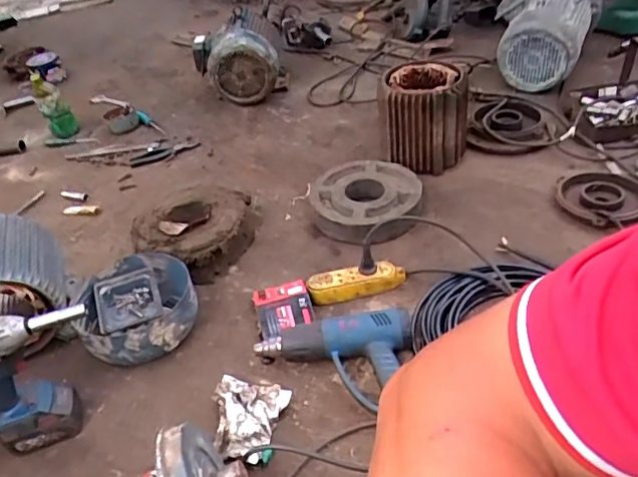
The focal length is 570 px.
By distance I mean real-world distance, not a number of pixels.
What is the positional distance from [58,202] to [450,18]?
117.1cm

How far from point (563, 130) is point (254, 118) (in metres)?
0.854

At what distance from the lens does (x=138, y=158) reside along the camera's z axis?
1631 millimetres

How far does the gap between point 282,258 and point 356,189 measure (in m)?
0.220

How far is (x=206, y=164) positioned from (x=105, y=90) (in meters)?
0.934

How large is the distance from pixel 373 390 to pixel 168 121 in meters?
1.222

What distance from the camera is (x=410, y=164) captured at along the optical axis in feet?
4.187

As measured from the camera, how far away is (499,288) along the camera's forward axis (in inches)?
40.19

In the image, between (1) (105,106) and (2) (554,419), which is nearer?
(2) (554,419)

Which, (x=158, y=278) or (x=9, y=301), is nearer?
(x=9, y=301)

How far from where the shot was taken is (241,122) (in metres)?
1.685

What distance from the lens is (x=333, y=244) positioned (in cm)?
118.3

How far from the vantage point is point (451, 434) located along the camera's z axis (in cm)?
25.7

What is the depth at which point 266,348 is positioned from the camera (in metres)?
0.969

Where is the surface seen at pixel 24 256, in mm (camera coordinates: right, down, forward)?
(-523, 31, 1015)

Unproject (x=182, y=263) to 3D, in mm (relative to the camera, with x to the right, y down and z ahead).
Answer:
(-257, 46, 1071)

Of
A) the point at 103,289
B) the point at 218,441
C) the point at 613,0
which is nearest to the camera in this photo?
the point at 218,441

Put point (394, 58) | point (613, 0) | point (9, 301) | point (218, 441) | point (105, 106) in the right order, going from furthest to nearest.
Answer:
point (105, 106)
point (394, 58)
point (613, 0)
point (9, 301)
point (218, 441)

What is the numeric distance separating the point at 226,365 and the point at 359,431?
270 mm

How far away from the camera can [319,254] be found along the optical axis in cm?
118.0

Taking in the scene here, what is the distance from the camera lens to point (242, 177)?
143.2cm

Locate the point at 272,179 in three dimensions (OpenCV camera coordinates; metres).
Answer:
(-0.117, -0.148, 1.437)

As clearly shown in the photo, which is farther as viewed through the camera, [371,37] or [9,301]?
[371,37]
